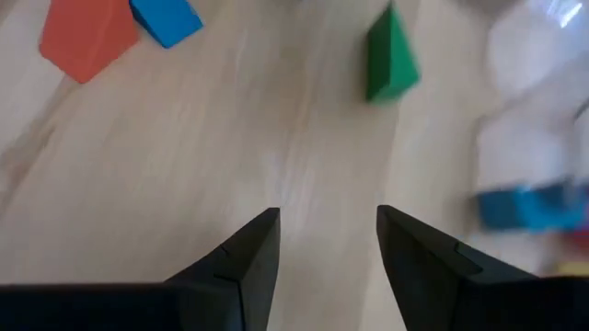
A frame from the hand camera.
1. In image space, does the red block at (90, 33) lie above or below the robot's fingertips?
The red block at (90, 33) appears above the robot's fingertips in the photo.
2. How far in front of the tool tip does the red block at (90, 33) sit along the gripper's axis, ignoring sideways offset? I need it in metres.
The along-axis distance from the fingertips to the red block at (90, 33) works out to 0.066 metres.
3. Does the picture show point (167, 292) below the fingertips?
Yes.
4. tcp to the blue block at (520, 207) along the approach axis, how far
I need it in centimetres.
Looking down the gripper's axis, the fingertips are behind the blue block at (520, 207) by 6.7 centimetres.
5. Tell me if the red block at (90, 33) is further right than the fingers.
no
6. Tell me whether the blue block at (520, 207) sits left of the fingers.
no
